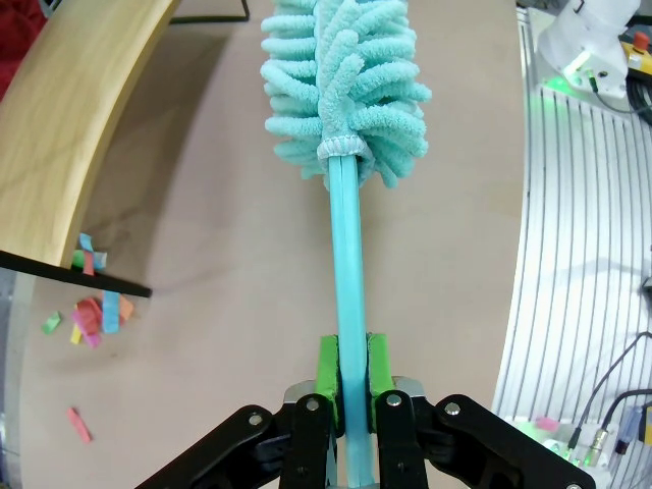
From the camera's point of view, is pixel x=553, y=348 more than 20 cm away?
yes

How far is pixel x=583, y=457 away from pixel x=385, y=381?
~53.6 cm

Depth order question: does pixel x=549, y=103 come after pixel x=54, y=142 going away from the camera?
yes

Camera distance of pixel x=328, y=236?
~39.0 cm

